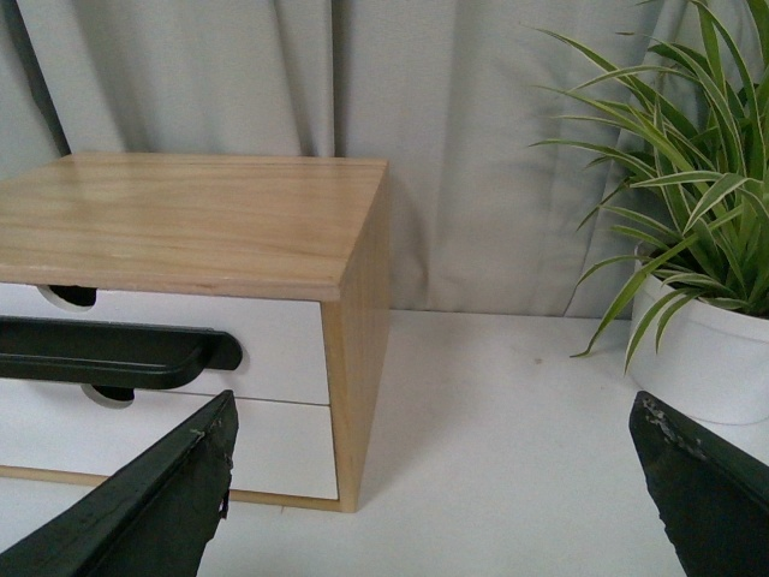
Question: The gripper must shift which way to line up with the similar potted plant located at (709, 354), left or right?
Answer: right

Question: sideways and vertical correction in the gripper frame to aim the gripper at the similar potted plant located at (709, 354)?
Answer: right 27.8 centimeters / down 18.6 centimeters

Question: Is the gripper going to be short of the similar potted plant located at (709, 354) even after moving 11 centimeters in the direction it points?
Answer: yep

